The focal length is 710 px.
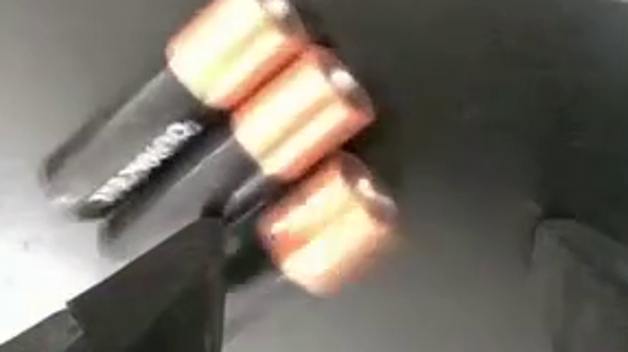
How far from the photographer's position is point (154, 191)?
4.36 inches

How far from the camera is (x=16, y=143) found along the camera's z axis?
129mm

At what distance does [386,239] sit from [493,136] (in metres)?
0.022

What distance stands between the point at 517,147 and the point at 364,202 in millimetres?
24

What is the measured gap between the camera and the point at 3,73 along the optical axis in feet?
0.411

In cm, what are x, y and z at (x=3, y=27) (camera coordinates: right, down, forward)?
(-5.4, -2.6, 12.2)

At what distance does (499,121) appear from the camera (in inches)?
4.09

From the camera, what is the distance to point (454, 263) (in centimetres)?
11.3

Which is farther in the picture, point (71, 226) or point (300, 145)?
point (71, 226)

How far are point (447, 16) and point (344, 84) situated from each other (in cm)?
1.8

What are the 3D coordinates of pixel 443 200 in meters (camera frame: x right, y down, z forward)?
(0.020, 0.004, 0.110)

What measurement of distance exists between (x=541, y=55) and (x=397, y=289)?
0.044 meters

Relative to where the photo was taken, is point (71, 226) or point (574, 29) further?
point (71, 226)

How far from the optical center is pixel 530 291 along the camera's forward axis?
0.111 metres

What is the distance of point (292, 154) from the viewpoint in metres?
0.101

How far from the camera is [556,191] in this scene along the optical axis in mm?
105

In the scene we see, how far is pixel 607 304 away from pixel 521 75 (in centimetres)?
3.4

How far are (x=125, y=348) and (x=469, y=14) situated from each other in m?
0.065

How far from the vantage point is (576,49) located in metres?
0.098

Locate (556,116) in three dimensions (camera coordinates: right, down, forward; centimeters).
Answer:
(3.5, -0.9, 10.2)

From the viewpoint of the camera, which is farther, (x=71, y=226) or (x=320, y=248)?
(x=71, y=226)
